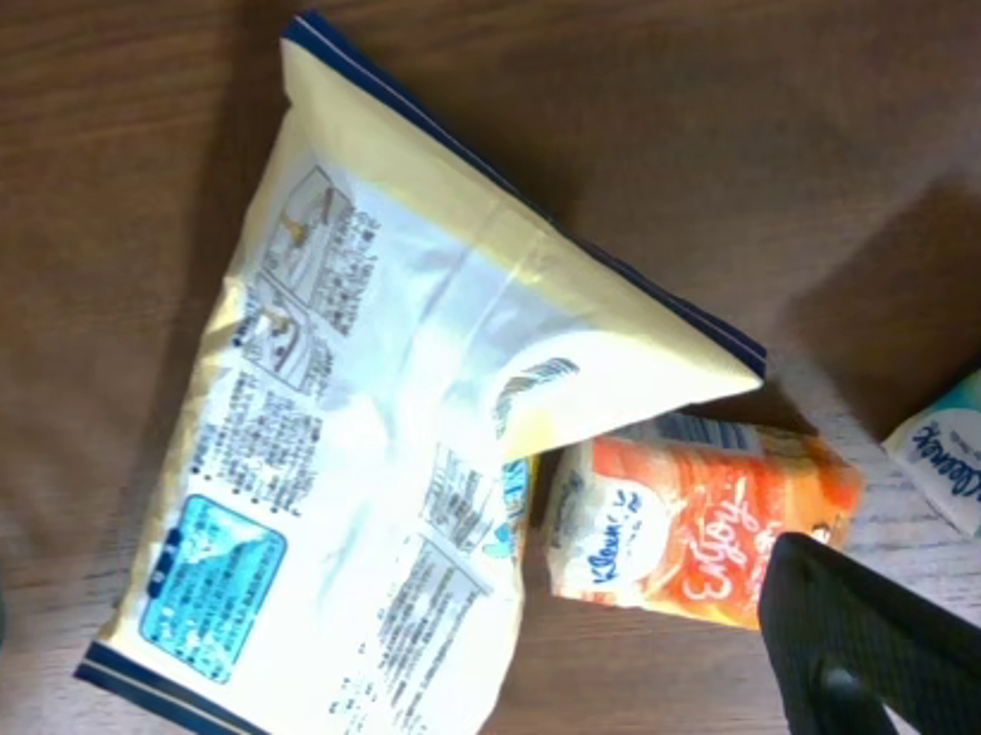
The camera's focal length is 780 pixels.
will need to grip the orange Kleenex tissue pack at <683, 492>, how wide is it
7.7 centimeters.

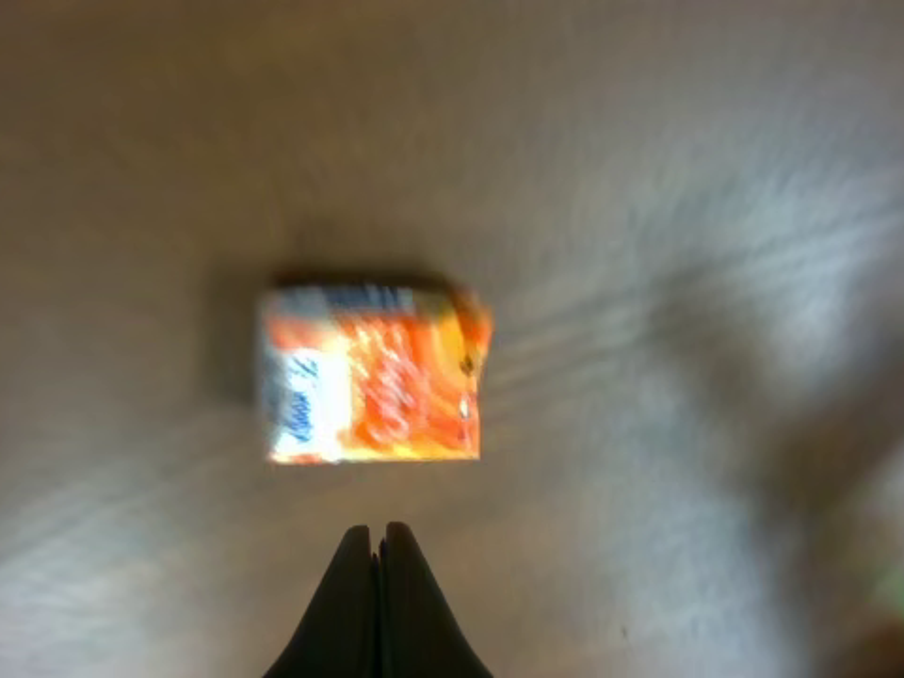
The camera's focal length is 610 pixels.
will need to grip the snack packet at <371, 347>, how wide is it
6.9 centimeters.

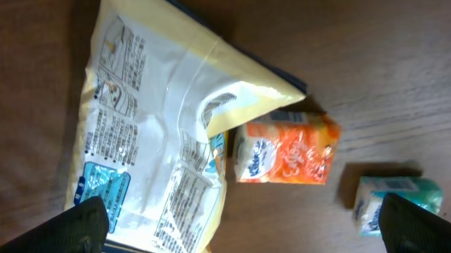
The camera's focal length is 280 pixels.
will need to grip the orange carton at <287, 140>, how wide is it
7.6 centimeters.

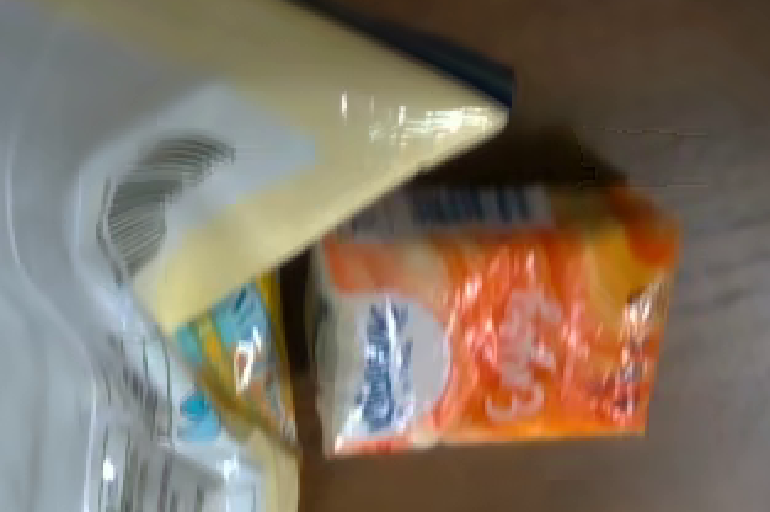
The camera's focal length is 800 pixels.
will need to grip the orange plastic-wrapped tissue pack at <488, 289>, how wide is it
7.4 centimeters.

